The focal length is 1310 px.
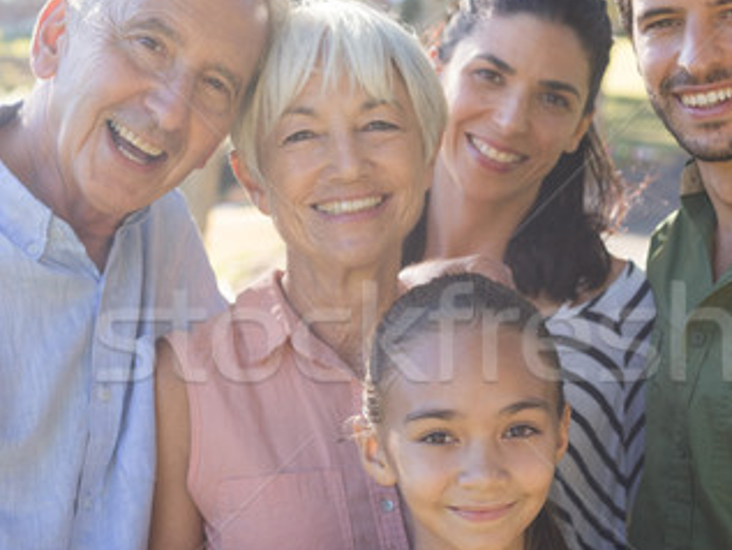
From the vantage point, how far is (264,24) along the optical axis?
2.71m

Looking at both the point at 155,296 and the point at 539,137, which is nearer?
the point at 155,296

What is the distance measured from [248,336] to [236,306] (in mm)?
99

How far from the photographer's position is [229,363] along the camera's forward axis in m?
2.56

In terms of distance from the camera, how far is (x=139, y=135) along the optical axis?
2.56 metres

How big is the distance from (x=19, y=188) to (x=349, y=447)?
0.79 meters

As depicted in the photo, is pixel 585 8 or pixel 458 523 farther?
pixel 585 8

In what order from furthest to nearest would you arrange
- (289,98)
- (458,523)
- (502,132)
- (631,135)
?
1. (631,135)
2. (502,132)
3. (289,98)
4. (458,523)

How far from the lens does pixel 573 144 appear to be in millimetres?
3484

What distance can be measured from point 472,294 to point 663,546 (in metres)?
0.71

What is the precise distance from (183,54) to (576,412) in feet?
3.74

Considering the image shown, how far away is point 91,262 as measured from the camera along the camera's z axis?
254 cm

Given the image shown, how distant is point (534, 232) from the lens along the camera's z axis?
3.45m

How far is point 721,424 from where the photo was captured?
255 centimetres

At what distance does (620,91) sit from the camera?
28211 millimetres

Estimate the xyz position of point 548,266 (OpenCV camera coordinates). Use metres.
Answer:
(0.46, -0.02, 3.29)

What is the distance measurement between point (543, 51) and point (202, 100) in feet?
3.58

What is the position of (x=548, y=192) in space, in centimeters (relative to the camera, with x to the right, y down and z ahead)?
(50, -22, 355)

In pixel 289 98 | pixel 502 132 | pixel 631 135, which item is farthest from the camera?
pixel 631 135

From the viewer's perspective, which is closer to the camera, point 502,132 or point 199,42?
point 199,42

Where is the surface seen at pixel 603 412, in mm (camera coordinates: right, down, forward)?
(529, 305, 2877)

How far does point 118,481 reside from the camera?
7.92ft

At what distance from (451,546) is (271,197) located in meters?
0.88
